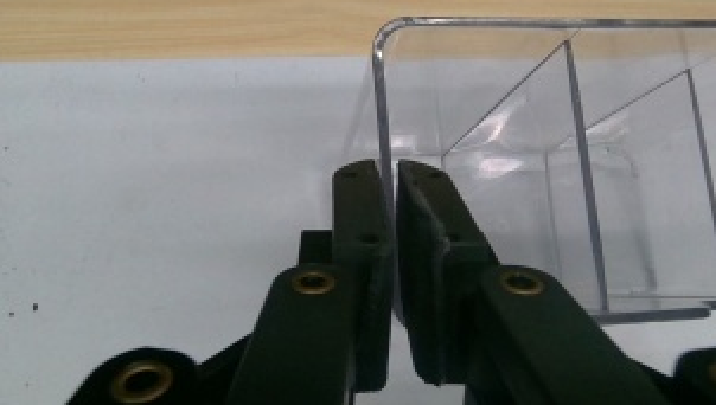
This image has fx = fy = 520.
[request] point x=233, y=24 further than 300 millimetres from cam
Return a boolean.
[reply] false
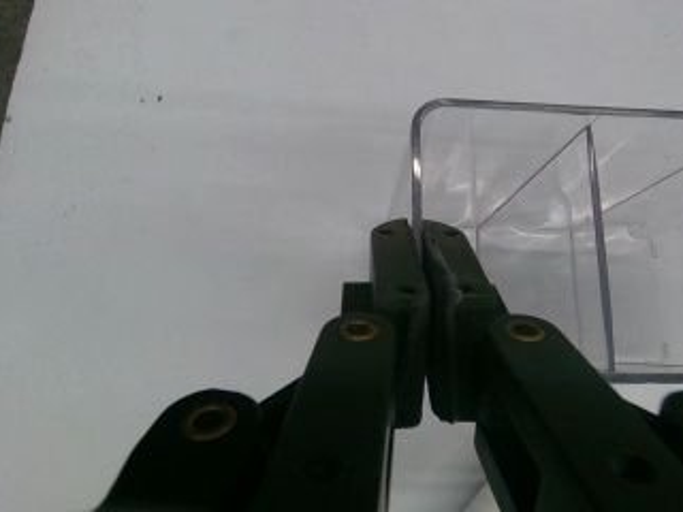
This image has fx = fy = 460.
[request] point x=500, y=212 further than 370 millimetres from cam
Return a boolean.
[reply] false
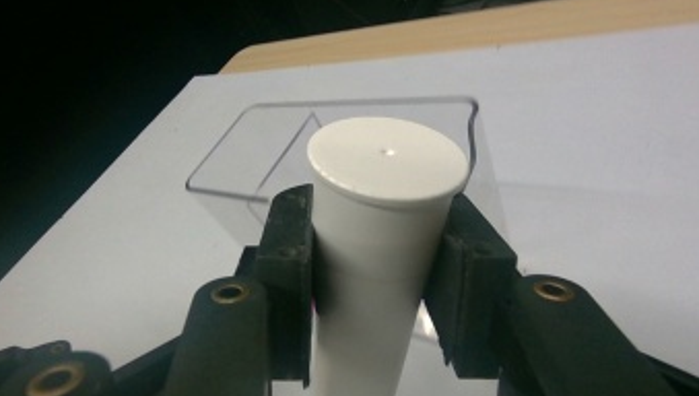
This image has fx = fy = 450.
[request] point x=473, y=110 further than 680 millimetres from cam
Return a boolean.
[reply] false
